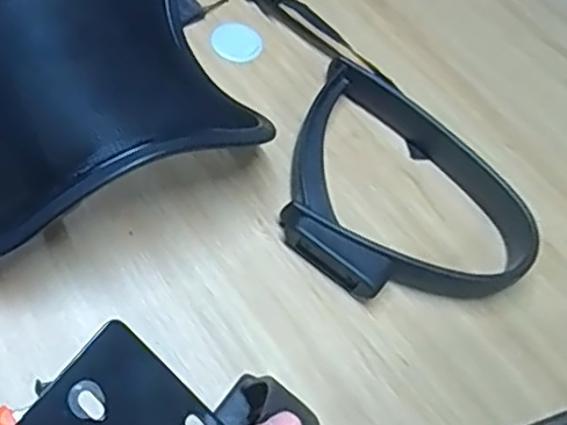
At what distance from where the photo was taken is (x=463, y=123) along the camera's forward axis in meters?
0.98

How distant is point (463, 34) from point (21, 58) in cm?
63.4

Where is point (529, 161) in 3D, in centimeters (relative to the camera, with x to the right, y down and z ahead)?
(29.4, -6.8, 97.3)

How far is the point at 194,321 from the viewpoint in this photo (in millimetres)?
717

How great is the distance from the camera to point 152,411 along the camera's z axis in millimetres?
300

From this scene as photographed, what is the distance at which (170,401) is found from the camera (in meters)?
0.31

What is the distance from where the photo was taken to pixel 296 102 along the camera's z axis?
883 millimetres

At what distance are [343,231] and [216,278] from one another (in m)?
0.14

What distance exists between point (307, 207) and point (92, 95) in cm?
27.4

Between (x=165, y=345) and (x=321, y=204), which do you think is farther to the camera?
(x=321, y=204)

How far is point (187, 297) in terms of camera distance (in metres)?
0.73

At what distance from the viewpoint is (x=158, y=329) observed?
0.69 metres

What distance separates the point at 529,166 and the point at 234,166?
1.254 feet

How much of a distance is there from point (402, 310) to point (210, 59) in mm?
385

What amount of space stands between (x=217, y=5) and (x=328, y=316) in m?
0.47

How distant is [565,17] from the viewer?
1.08 metres

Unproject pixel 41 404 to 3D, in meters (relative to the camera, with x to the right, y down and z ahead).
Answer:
(-0.101, 0.082, 0.276)

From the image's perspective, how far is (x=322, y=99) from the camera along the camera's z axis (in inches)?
34.07

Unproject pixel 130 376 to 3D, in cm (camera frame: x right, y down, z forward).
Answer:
(-6.8, 7.3, 30.0)
